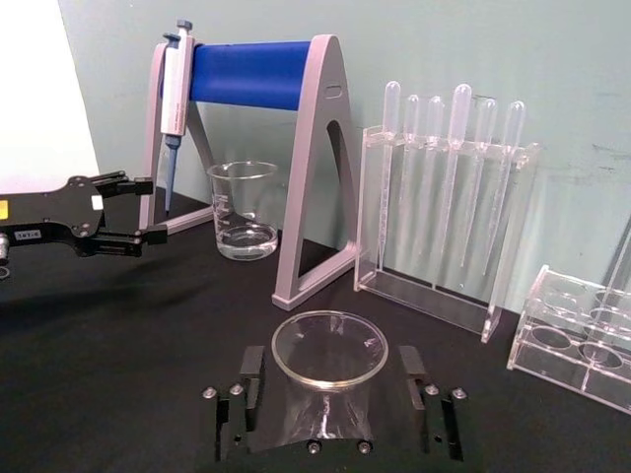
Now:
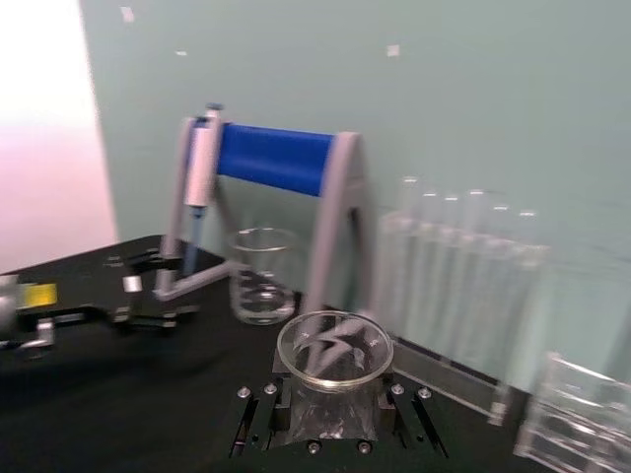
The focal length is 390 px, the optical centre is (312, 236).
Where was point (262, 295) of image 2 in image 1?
[246, 232]
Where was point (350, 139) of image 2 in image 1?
[328, 42]
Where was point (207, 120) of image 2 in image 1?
[177, 40]
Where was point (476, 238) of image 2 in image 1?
[464, 144]
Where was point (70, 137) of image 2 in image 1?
[45, 88]
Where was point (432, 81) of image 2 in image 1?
out of view
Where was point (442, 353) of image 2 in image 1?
[433, 279]
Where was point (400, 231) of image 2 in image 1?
[383, 142]
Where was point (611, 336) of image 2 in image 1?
[607, 242]
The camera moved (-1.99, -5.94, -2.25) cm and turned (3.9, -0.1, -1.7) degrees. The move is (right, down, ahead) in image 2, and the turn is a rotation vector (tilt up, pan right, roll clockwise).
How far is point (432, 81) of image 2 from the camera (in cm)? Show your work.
Same point in image 1: out of view, so can't triangulate
Depth ≈ 41.9 cm
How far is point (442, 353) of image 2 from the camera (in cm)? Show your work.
Same point in image 1: (433, 279)
Lens distortion: small
Without the rotation = (433, 279) rotated by (-3.9, 0.1, 1.7) degrees = (433, 310)
Shift in y = 310 − 353 = -43 px
Pixels from centre = 310 − 236 = 74 px
Depth = (focal length × move down − pixels from centre × move ahead) / shift = (390 × (-5.94) − 74 × (-2.25)) / (-43) = (-2316.6 − (-166.5)) / (-43) = -2150.1 / (-43) = 50.0 cm
